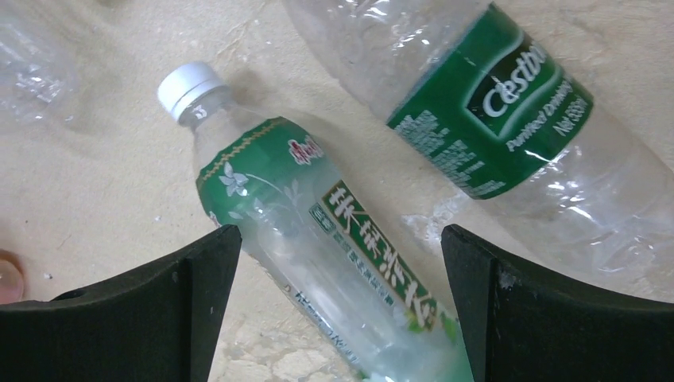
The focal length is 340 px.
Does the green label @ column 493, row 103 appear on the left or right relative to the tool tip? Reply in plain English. Compared with the jaws, the green label @ column 493, row 103 is off to the right.
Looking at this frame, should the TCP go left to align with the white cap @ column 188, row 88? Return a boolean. True
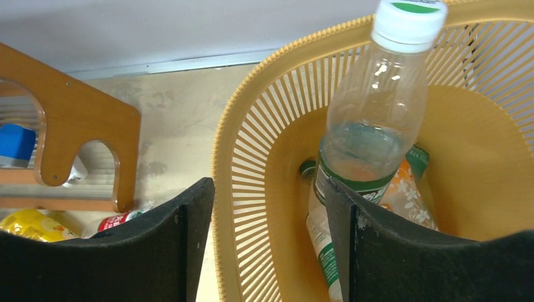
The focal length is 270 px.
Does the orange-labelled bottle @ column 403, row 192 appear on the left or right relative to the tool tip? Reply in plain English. Compared with the jaws, the orange-labelled bottle @ column 403, row 192 is off to the right.
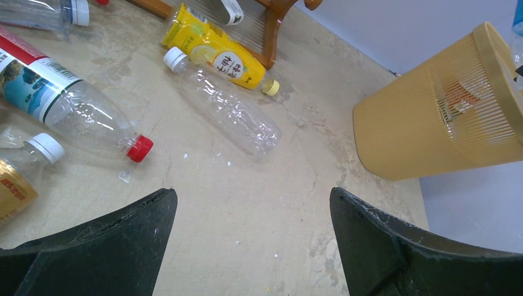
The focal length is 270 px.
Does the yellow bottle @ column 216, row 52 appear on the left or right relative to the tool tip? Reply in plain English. Compared with the jaws, the yellow bottle @ column 216, row 52 is off to the left.
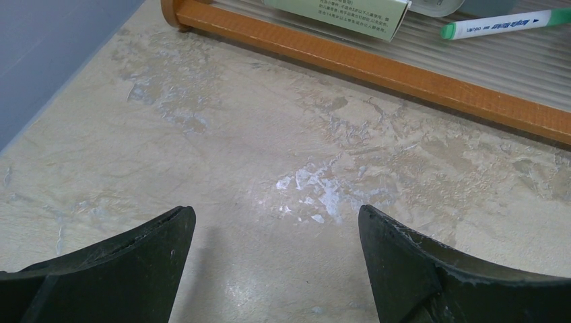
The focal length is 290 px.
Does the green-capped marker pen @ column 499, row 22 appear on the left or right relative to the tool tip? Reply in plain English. Compared with the jaws, the green-capped marker pen @ column 499, row 22 is off to the right.
